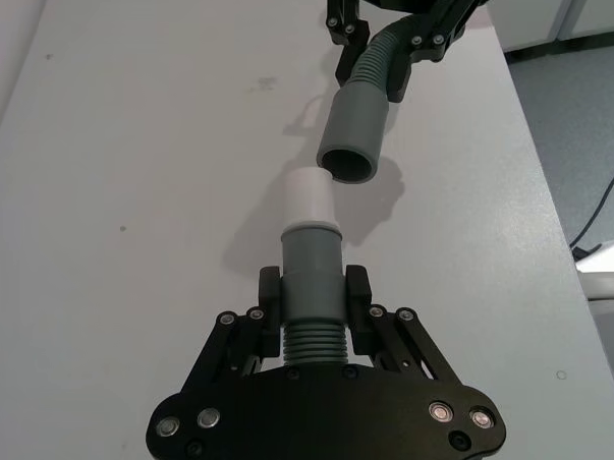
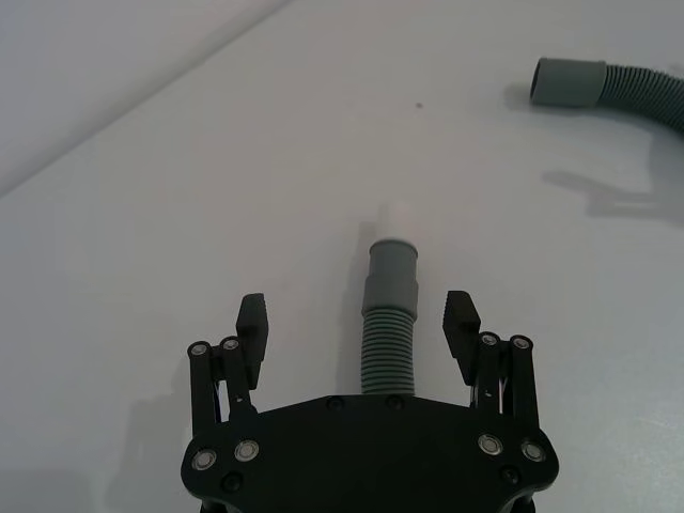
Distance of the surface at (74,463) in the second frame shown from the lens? 15.3 centimetres
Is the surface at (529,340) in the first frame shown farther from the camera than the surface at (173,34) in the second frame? Nope
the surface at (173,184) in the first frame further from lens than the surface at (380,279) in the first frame Yep
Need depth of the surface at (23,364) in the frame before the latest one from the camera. 24.0 centimetres
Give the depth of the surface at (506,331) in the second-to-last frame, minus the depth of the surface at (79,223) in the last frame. 3.3 centimetres
